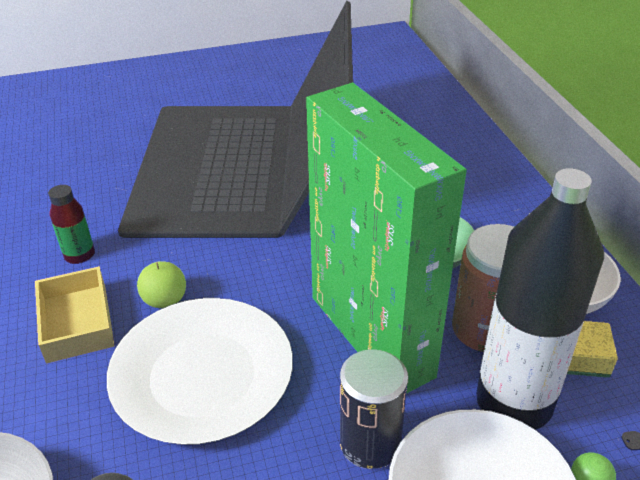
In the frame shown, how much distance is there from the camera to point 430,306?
0.75m

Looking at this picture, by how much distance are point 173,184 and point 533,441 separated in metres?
0.66

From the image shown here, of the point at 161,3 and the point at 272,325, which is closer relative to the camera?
the point at 272,325

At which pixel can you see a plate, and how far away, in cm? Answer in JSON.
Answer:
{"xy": [199, 371], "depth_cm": 85.9}

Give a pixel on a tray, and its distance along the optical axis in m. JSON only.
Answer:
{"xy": [72, 315], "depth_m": 0.933}

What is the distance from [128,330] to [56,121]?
556mm

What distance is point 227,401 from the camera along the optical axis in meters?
0.82

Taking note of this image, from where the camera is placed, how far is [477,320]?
2.770 ft

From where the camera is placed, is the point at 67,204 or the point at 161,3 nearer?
the point at 67,204

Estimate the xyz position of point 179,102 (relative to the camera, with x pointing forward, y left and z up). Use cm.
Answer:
(134.4, 26.2, 25.6)

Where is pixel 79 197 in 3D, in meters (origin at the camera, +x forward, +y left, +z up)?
(1.128, 0.376, 0.066)

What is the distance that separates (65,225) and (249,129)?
1.297 feet

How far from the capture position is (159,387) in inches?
33.15

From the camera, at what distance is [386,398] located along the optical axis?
68.4 cm

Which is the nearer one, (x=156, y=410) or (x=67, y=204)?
(x=156, y=410)

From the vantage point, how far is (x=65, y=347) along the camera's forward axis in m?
0.87

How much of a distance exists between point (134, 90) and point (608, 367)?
98.0cm

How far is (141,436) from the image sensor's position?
79.7cm

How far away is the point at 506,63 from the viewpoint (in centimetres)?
124.6
